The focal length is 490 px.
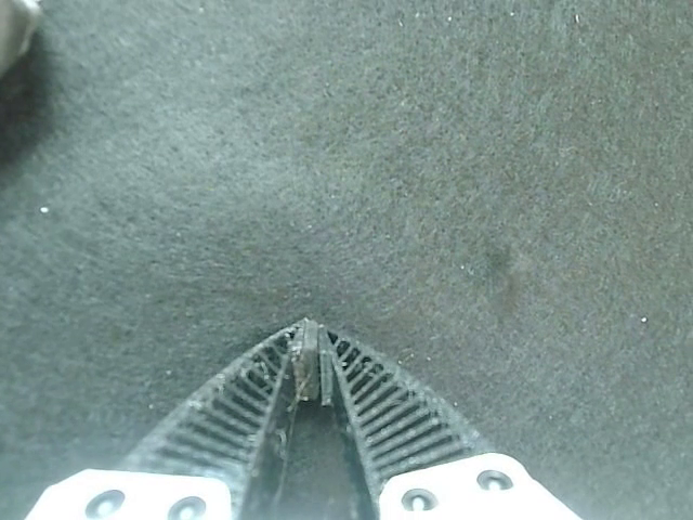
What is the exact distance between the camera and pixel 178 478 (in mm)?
80

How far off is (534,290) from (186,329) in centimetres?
10.6

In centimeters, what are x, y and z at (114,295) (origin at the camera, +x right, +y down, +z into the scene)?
(-6.1, 1.1, 13.4)

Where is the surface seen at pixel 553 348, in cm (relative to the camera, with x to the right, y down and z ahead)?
(6.8, 3.0, 15.7)

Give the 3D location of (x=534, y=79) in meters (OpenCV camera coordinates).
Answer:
(0.064, -0.057, 0.163)

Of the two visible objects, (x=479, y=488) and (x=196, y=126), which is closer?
(x=479, y=488)

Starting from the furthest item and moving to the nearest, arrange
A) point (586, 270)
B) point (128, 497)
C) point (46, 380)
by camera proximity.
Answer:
1. point (586, 270)
2. point (46, 380)
3. point (128, 497)

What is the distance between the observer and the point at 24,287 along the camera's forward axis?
130 millimetres

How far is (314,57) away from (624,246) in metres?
0.118

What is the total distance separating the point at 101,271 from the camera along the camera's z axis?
0.134 m

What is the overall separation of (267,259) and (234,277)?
11 millimetres

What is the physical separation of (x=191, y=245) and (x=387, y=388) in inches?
2.71

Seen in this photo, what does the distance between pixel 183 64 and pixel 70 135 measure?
0.037m

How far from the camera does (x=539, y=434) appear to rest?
15.3 centimetres

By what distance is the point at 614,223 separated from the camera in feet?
0.542

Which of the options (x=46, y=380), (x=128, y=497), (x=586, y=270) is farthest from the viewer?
(x=586, y=270)

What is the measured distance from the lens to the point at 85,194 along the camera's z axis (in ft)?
0.441

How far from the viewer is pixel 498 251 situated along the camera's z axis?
156 millimetres

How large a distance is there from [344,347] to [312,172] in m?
0.053

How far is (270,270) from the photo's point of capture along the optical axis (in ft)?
0.467

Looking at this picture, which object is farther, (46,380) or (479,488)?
(46,380)

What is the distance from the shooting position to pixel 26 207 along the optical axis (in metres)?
0.132

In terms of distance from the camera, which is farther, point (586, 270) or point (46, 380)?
point (586, 270)
